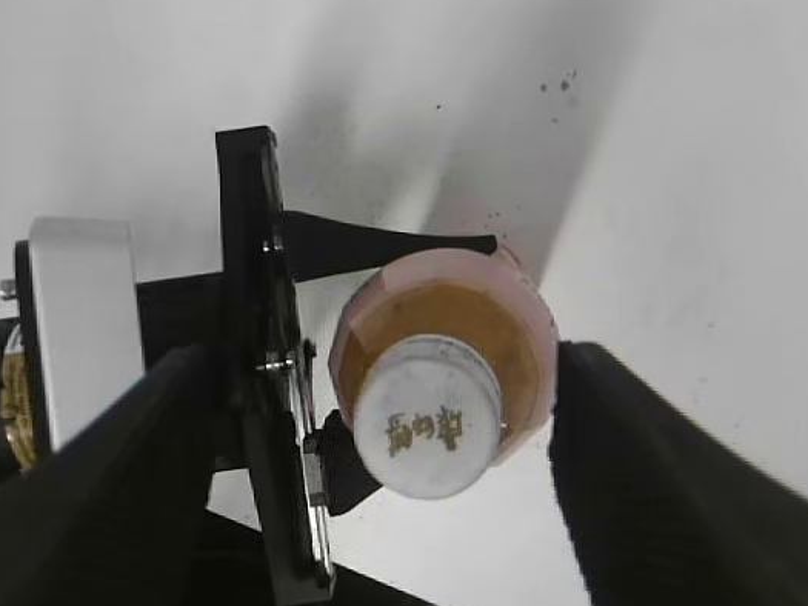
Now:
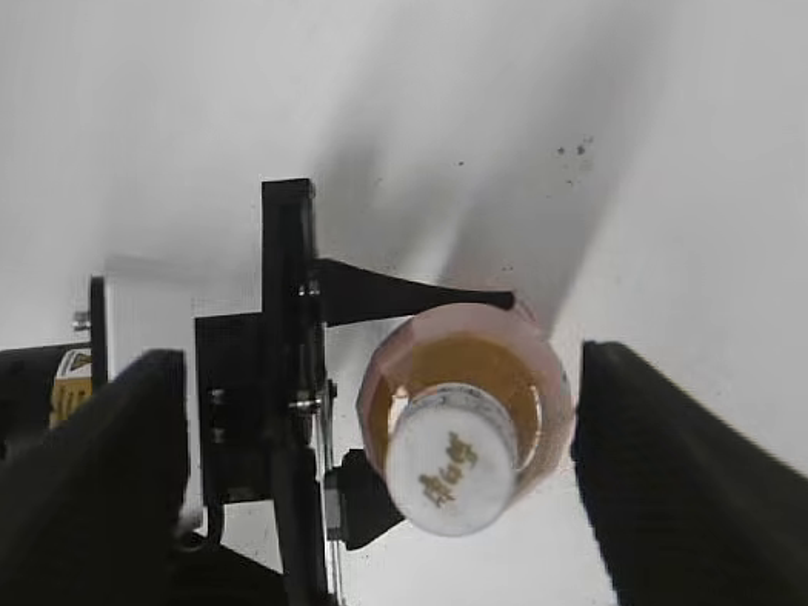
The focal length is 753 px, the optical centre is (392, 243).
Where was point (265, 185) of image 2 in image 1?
[220, 135]
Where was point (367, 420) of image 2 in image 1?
[338, 379]
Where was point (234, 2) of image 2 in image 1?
out of view
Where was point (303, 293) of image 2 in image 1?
[268, 248]
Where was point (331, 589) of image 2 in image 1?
[318, 556]
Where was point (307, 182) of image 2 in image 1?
[266, 130]
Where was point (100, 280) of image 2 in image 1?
[25, 245]
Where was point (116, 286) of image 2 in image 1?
[41, 251]
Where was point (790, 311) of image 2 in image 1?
[789, 243]
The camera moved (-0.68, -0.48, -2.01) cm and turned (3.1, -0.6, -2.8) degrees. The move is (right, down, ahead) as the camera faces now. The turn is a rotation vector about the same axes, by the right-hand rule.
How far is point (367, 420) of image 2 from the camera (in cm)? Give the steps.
Same point in image 1: (338, 379)
Lens distortion: small
Corrected for the turn = (338, 379) rotated by (-3.1, 0.6, 2.8) degrees = (338, 419)
Shift in x = 338 − 367 = -29 px
Pixels from centre = 338 − 392 = -54 px
Depth = (focal length × move right − pixels from centre × move ahead) ÷ shift = (753 × (-0.68) − (-54) × (-2.01)) ÷ (-29) = (-512.04 − 108.54) ÷ (-29) = -620.58 ÷ (-29) = 21.4 cm
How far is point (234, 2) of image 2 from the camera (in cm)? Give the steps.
Same point in image 1: out of view, so can't triangulate
Estimated depth ≈ 40.3 cm
